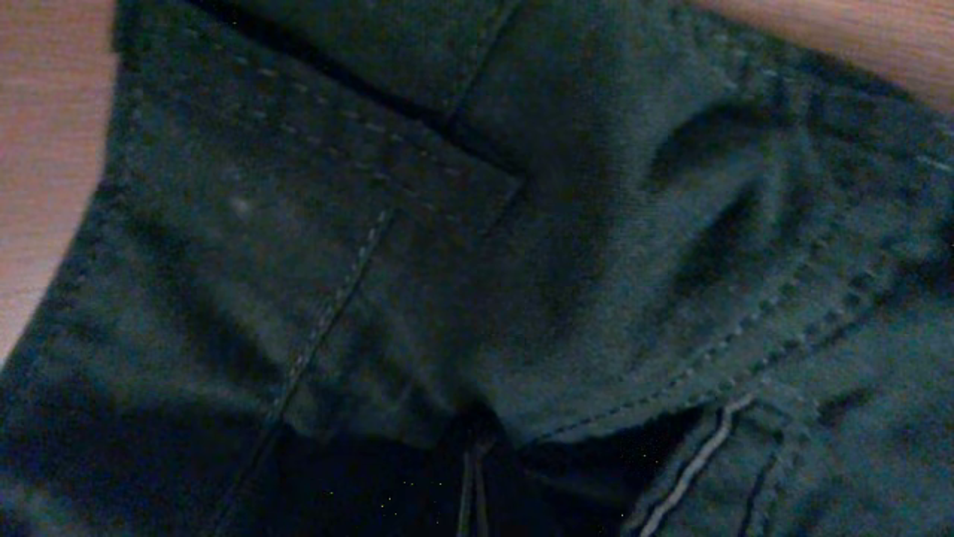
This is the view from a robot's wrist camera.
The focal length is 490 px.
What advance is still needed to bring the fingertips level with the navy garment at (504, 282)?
Still 0.6in.
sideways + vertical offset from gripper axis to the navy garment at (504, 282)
The gripper should go 0.2in right and 1.1in up.
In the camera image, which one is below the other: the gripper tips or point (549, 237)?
In the camera image, the gripper tips are below point (549, 237).
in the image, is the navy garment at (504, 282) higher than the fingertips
Yes.
